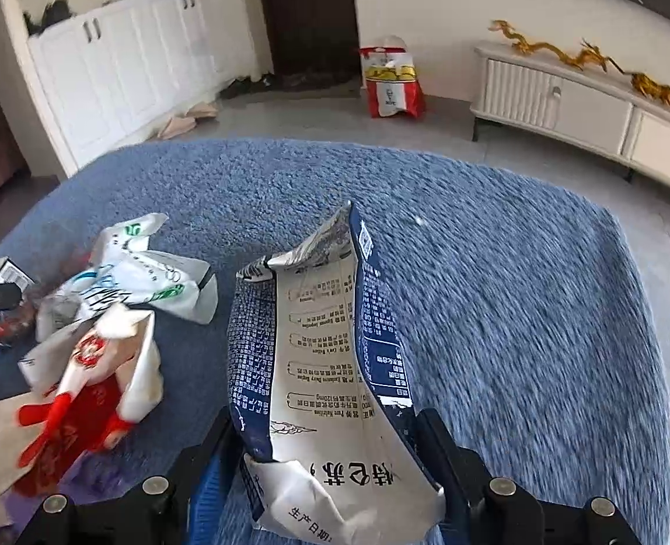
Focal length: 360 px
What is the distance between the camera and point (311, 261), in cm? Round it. Approximately 14 cm.
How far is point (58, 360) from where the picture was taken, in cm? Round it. 13 cm or so.
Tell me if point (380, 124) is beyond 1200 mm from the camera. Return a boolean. True
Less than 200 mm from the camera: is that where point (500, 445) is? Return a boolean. True
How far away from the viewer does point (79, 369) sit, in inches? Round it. I'd estimate 4 in.
